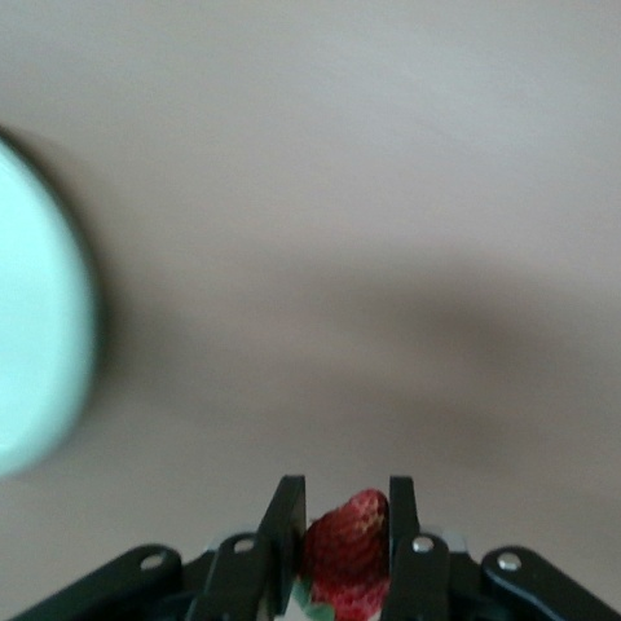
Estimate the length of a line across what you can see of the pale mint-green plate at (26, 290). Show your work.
Physical size ≈ 15.0 cm
Edge pixels: (27, 166), (27, 466)
Apparent size = 466 − 166 = 300 px
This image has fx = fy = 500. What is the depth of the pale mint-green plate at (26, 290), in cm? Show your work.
Depth = focal length × physical size ÷ apparent size = 500 × 15.0 ÷ 300 = 25.0 cm
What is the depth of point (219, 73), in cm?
22.1
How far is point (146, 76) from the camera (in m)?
0.226
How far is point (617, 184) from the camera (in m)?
0.206
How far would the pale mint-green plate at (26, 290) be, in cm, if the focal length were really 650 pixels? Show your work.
Depth = focal length × physical size ÷ apparent size = 650 × 15.0 ÷ 300 = 32.5 cm
